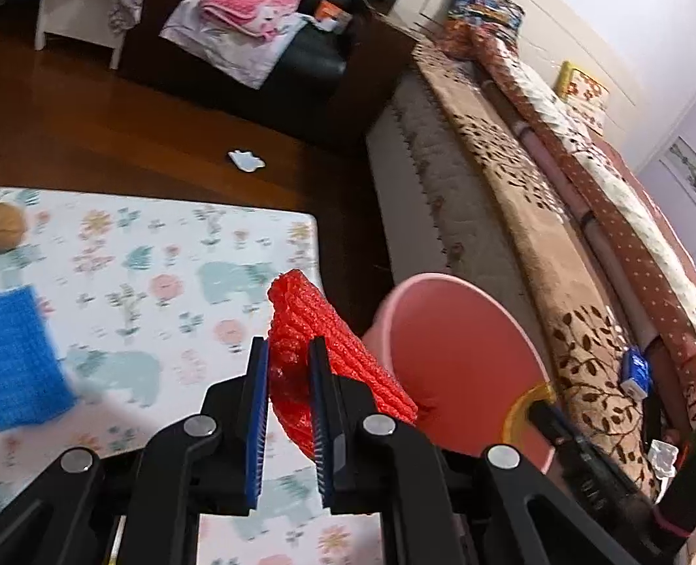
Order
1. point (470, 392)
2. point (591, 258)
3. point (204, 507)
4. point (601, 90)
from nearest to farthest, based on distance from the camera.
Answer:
point (204, 507) < point (470, 392) < point (591, 258) < point (601, 90)

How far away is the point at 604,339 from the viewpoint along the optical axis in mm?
574

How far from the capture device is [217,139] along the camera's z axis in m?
1.201

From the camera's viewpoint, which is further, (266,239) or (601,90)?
(601,90)

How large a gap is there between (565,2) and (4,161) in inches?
98.90

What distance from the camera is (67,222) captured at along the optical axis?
0.811ft

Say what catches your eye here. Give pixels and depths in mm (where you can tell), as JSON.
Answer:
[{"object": "pink bin", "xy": [464, 375], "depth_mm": 456}, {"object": "floral tablecloth", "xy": [164, 264], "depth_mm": 283}, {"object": "red foam net sleeve", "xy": [327, 352]}, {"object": "blue foam sleeve", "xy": [15, 358], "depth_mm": 177}]

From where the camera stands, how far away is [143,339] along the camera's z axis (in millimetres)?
243

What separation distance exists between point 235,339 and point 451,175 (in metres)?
0.778

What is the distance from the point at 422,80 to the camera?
1.133 m

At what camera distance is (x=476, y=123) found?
0.964m

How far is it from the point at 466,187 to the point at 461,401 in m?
0.548

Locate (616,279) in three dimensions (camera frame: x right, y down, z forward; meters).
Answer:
(0.568, 0.006, 0.711)

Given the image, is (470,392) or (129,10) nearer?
(470,392)

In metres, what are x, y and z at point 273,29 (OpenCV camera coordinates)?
(-0.209, -0.779, 1.053)

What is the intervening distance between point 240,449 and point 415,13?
6.430ft

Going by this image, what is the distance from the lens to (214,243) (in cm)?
31.5

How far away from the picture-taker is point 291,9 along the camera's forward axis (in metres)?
1.168
